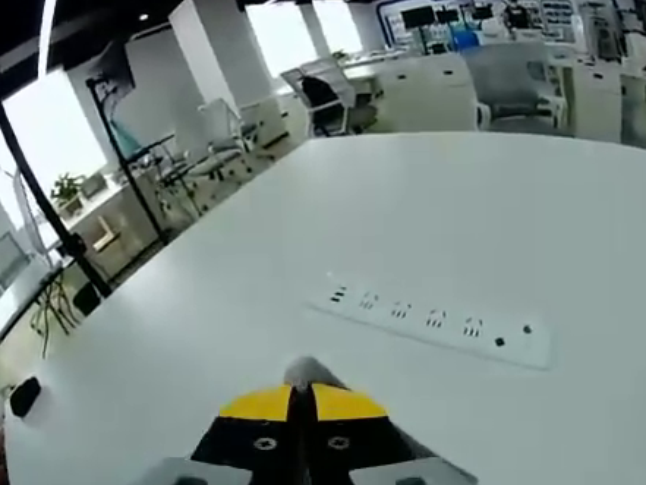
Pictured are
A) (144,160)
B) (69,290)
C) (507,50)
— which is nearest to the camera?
(507,50)

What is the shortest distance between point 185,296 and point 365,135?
2.223 ft

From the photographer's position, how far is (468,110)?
1.916 m

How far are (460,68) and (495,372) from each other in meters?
2.328

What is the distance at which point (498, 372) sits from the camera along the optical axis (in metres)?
0.233

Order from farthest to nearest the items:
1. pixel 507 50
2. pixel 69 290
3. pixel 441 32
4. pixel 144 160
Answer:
pixel 441 32, pixel 69 290, pixel 144 160, pixel 507 50

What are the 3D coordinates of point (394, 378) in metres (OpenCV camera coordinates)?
(0.070, 0.127, 0.267)

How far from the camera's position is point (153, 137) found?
3.910 metres

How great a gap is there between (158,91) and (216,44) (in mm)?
1180

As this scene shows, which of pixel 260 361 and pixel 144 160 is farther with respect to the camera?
pixel 144 160

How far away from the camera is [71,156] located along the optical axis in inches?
127.62

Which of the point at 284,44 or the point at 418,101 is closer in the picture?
the point at 418,101

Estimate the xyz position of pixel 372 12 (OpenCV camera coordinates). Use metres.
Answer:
(1.305, -5.375, 5.753)

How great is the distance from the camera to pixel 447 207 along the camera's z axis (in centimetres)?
46.6

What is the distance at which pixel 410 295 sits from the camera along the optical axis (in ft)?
1.140

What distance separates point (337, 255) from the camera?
1.480ft

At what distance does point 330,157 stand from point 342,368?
0.623 metres

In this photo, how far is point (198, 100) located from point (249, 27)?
154.9cm

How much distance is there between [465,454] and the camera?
18.4cm

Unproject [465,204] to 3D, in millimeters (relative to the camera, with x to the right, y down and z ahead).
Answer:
(228, -61, 458)

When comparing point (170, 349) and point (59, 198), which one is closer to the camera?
point (170, 349)

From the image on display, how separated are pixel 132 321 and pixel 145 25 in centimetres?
521.9

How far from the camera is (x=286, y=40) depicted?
15.722ft
